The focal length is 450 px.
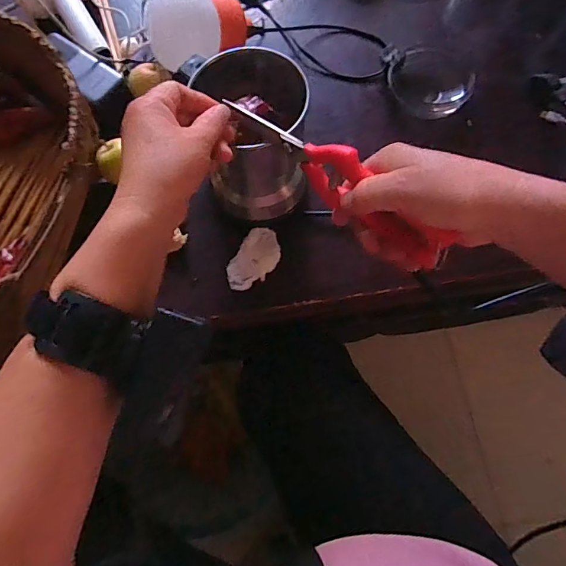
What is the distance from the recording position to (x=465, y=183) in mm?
258

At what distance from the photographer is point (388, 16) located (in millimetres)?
598

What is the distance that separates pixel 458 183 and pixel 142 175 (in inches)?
7.33

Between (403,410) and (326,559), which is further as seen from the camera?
(403,410)

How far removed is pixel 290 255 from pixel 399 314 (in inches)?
5.93

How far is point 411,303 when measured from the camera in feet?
1.812

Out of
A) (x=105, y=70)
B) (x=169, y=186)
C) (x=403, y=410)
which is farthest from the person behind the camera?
(x=403, y=410)

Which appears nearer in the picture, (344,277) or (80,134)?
(80,134)

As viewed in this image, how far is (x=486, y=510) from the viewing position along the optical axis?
0.925 metres

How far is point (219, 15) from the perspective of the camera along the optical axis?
488 millimetres

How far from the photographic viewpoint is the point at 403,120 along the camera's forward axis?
21.25 inches

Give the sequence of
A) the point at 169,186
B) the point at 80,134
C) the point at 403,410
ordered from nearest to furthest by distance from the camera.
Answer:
the point at 169,186 → the point at 80,134 → the point at 403,410

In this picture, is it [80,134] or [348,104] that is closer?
[80,134]

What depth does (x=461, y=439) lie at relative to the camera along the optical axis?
3.117 feet

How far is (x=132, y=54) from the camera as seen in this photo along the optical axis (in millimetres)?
552

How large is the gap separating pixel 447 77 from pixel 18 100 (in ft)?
1.774

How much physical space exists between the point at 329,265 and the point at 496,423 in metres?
0.624

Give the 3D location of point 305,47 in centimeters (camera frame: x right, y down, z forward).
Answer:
(3.0, -32.4, 57.2)

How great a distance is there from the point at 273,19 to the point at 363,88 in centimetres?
16.5

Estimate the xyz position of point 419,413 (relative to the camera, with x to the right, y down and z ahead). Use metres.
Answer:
(0.265, 0.244, 0.941)

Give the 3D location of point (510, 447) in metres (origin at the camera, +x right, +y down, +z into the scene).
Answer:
(0.439, 0.305, 0.945)

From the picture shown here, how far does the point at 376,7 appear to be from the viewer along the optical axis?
1.994 feet

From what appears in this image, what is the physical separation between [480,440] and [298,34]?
0.825m
